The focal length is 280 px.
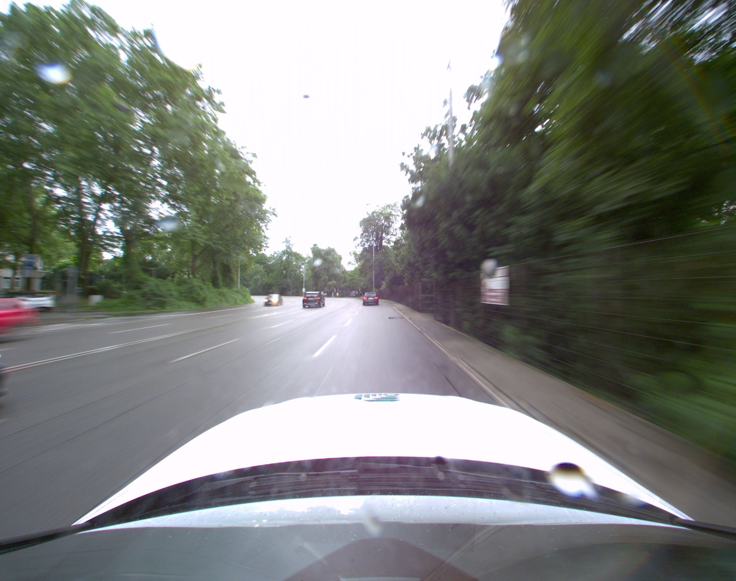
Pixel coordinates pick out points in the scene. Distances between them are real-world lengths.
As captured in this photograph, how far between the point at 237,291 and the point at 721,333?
48.5m

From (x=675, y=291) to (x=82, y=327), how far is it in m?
20.2

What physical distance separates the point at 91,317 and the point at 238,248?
1957 centimetres

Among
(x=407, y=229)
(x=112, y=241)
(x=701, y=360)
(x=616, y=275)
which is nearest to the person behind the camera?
(x=701, y=360)

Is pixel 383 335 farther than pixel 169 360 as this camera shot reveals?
Yes

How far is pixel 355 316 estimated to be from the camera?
16748 mm

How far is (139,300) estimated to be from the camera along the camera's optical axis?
959 inches

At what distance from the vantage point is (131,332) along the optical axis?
10.8 m

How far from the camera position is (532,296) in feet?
23.3

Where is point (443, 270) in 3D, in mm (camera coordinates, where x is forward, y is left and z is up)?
(10004, -2574, 658)

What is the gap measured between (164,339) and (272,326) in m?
4.02

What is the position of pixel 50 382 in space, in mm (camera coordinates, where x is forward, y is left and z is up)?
(4751, 5567, -1596)

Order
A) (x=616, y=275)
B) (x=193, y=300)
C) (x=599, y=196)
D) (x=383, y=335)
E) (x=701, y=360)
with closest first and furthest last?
(x=701, y=360) → (x=616, y=275) → (x=599, y=196) → (x=383, y=335) → (x=193, y=300)

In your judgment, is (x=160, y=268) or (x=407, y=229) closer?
(x=407, y=229)

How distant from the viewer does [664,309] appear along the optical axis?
3.91 m

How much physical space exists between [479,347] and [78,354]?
10030 mm

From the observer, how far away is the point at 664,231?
5.73 metres

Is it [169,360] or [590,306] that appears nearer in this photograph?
[590,306]

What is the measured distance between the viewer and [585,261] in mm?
4816

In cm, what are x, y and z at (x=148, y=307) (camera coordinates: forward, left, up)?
(2431, 1988, -161)

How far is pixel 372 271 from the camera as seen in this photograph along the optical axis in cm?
5705

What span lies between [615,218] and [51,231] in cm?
6421

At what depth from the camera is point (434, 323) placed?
1157cm
